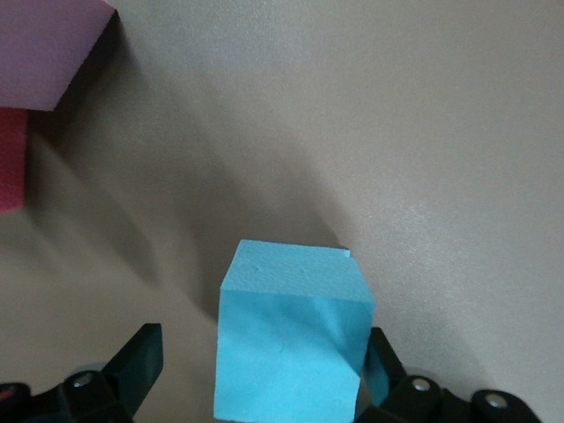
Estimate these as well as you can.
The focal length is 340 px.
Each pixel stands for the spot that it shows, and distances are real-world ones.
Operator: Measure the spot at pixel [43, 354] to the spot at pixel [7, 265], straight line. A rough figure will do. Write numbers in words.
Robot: Six centimetres
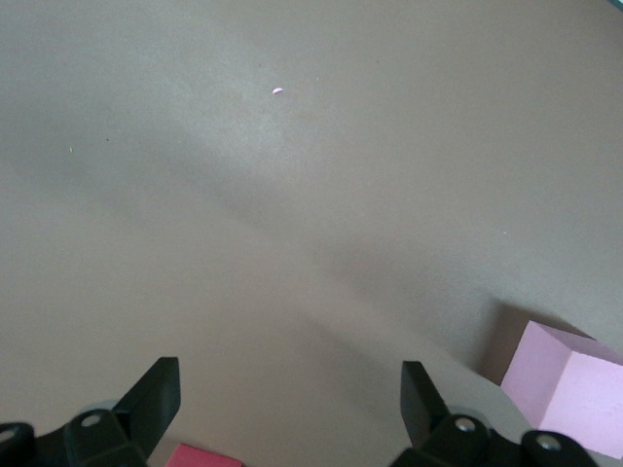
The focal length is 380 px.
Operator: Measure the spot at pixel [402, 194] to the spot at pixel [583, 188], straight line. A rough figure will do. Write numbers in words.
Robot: Fourteen centimetres
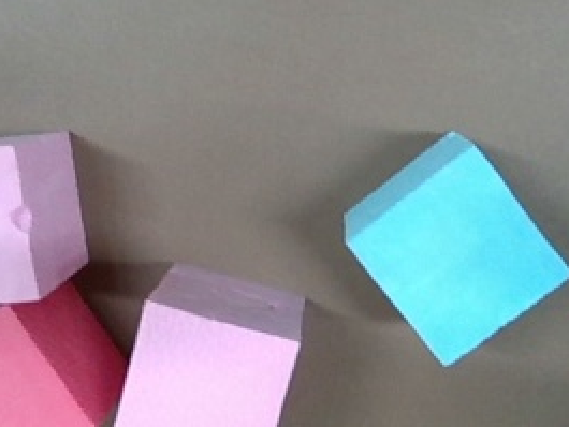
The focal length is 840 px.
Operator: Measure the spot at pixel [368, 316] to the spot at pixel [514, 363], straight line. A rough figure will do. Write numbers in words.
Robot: Seven centimetres
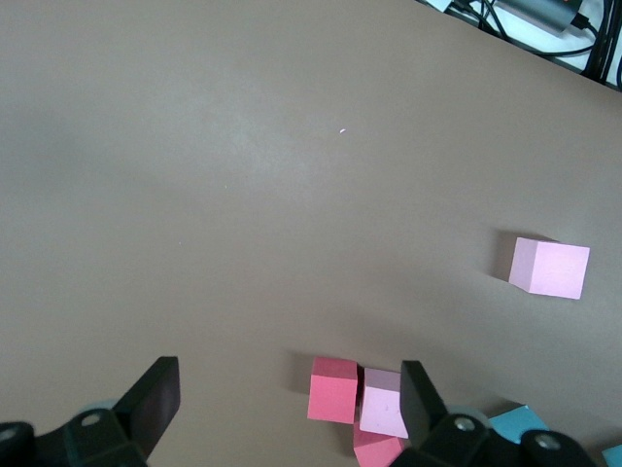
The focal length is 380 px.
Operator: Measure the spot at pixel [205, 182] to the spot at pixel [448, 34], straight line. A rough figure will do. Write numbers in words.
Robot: Thirty-nine centimetres
